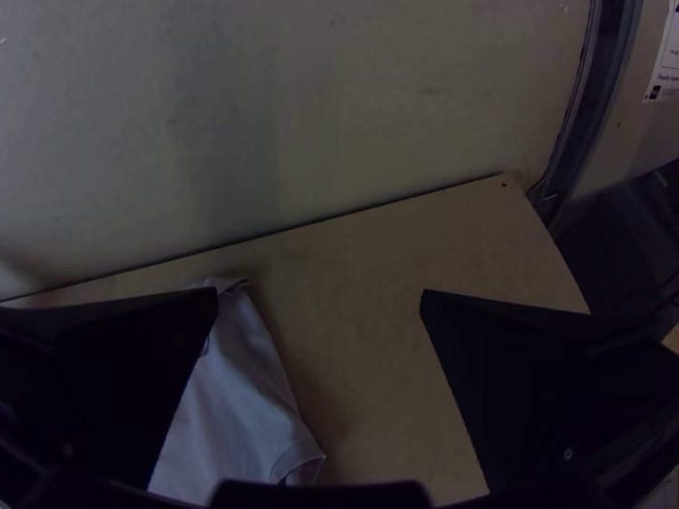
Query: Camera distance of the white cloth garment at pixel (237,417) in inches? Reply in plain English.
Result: About 10.8in from the camera.
